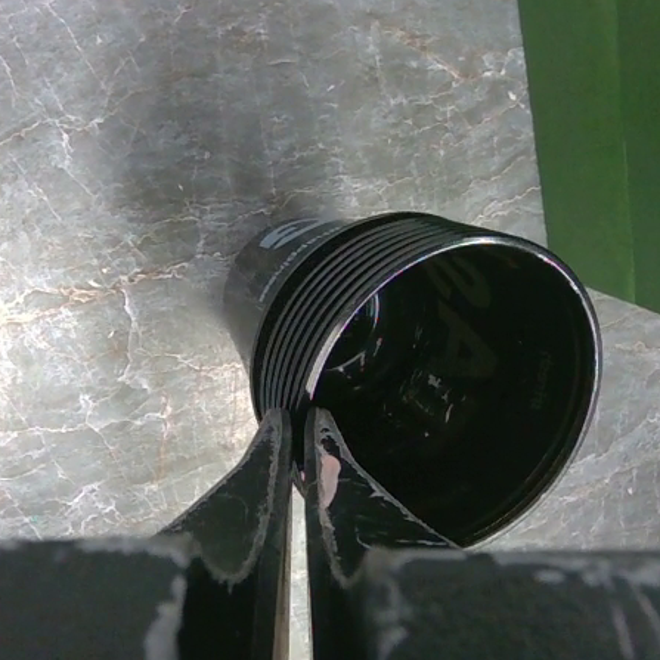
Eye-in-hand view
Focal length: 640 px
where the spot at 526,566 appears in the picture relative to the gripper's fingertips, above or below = Below.
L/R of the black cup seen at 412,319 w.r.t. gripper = Right.
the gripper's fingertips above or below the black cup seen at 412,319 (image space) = Below.
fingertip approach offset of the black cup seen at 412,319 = 0.06 m.
